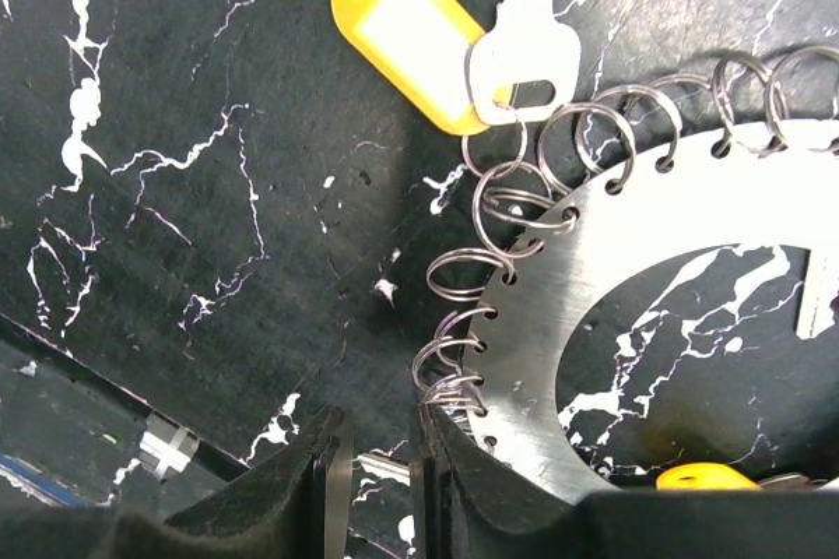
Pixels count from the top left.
1. If the camera pans steadily, which direction, left or right, makes the yellow tag at <691, 475> drop out of view soonest?
Options: left | right
left
2. Laying a cloth over one half of the frame, left or right, which half leaves the yellow tag at <691, 475> uncovered?
Options: left | right
left
